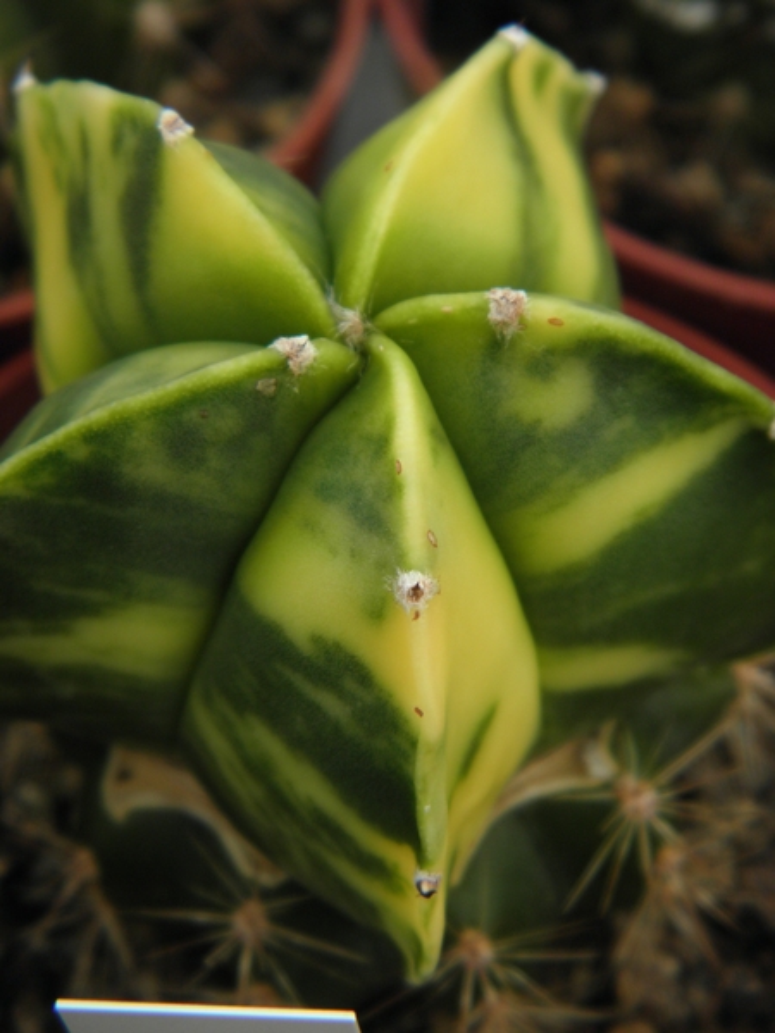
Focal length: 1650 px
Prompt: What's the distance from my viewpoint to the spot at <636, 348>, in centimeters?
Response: ~9 centimeters

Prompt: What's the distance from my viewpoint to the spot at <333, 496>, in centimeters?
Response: ~9 centimeters

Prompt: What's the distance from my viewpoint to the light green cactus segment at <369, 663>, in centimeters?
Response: ~9 centimeters

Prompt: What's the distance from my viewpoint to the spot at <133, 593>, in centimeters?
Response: ~10 centimeters

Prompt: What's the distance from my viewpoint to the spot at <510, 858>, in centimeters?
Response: ~12 centimeters

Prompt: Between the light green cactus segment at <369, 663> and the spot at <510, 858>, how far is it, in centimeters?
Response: ~3 centimeters

